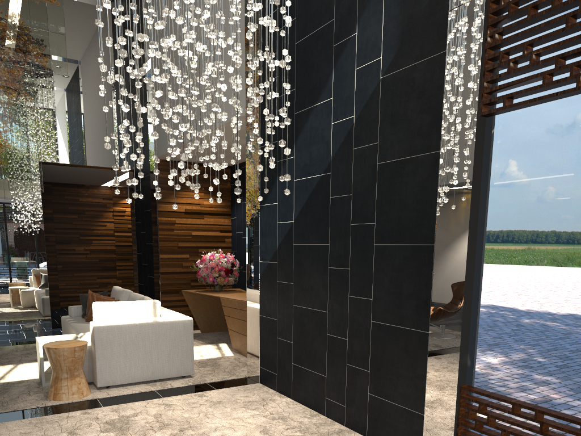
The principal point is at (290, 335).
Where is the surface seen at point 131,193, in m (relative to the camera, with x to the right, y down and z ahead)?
(-2.96, -2.64, 9.10)

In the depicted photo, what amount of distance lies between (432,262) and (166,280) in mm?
5831

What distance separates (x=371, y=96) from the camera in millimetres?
3422

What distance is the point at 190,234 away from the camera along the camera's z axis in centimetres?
818

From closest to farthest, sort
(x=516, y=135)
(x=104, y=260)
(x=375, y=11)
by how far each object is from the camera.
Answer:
1. (x=516, y=135)
2. (x=375, y=11)
3. (x=104, y=260)

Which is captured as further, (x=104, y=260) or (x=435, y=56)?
(x=104, y=260)

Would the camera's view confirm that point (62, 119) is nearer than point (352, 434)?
No

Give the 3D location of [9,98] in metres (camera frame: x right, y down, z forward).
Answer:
(-4.00, -3.38, 6.97)

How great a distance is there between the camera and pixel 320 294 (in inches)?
164

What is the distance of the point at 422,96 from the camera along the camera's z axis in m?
3.04

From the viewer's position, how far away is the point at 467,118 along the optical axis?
2.77 m

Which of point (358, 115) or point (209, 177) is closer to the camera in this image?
point (358, 115)

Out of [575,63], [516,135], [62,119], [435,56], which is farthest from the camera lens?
[62,119]

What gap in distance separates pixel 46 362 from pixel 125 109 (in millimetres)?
4210

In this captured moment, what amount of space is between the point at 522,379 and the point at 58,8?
26.7 feet

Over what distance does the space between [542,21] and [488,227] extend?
987mm

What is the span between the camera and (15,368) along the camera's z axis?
5.80m

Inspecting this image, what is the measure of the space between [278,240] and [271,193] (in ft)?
1.52

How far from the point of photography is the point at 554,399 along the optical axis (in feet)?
8.12

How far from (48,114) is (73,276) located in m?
4.12

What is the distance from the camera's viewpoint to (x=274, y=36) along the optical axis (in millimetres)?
4426

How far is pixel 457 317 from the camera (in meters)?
2.96

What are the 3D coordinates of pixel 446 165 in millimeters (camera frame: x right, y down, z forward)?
(935, -1017, 2926)
